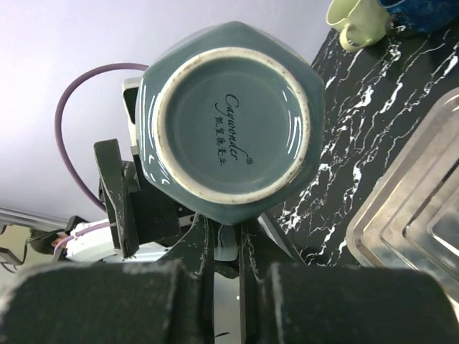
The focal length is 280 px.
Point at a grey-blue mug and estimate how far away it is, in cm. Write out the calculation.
Position in the image: (230, 107)
Edge pixels: (148, 69), (314, 177)
Size in pixels = √((314 − 148)² + (177 − 69)²) = 198 px
Real size ≈ 6.2 cm
Depth = focal length × real size / size in pixels = 280 × 6.2 / 198 = 8.8 cm
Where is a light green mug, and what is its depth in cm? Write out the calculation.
Position in the image: (361, 19)
Edge pixels: (330, 26), (384, 26)
Size in pixels = 384 − 330 = 54 px
Real size ≈ 8.9 cm
Depth = focal length × real size / size in pixels = 280 × 8.9 / 54 = 46.1 cm
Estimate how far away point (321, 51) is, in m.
0.656
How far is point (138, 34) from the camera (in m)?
0.605
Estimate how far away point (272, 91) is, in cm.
8.2
